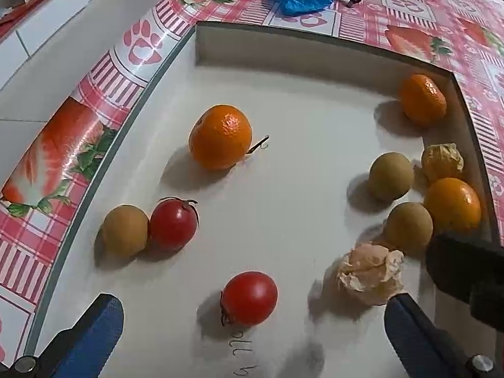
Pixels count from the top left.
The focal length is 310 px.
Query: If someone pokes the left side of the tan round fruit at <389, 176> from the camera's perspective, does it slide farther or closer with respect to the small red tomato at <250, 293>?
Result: farther
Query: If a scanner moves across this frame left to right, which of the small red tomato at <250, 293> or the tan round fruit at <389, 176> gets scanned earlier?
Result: the small red tomato
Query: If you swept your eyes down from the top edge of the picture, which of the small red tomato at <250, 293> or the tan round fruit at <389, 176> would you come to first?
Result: the tan round fruit
